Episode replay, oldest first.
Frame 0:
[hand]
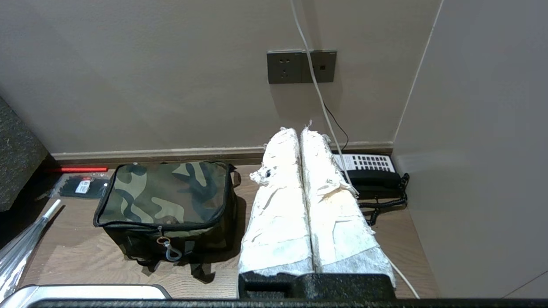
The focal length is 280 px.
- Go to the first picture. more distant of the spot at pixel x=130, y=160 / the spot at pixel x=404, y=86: the spot at pixel x=130, y=160
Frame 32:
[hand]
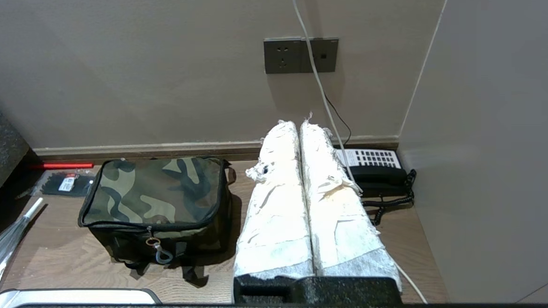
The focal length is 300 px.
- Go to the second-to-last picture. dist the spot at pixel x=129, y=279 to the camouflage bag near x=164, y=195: 24.9 cm
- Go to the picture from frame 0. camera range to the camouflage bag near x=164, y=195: 71.3 cm
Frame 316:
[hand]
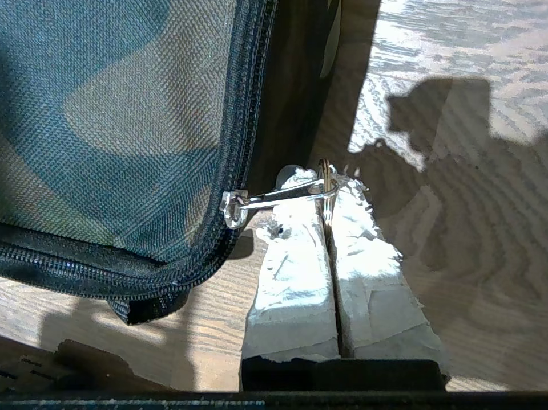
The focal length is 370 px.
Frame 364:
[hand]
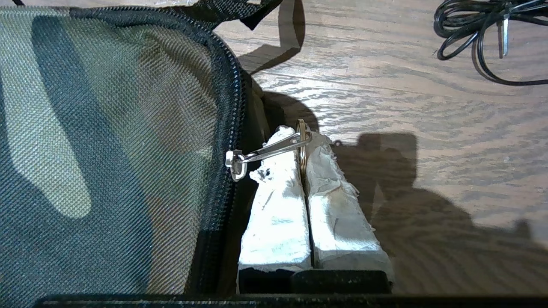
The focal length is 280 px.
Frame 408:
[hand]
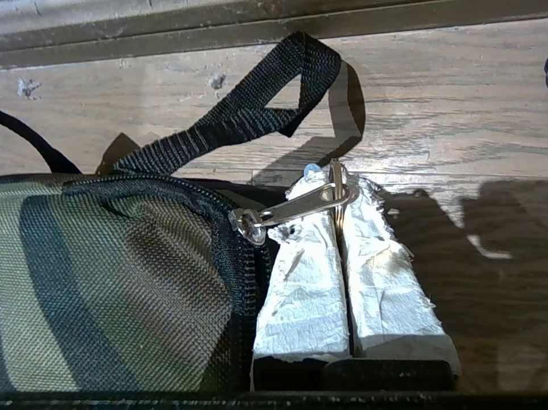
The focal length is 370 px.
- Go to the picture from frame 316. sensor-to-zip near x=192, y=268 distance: 12.2 cm
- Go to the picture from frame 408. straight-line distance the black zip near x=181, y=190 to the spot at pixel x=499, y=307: 22.4 cm
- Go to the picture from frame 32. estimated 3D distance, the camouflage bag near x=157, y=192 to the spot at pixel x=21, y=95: 49.2 cm
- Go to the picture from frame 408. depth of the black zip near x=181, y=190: 11.4 cm
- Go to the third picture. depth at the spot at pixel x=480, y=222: 26.0 cm
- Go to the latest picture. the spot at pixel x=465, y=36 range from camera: 24.2 cm
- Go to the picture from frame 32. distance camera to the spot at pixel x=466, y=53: 59.3 cm
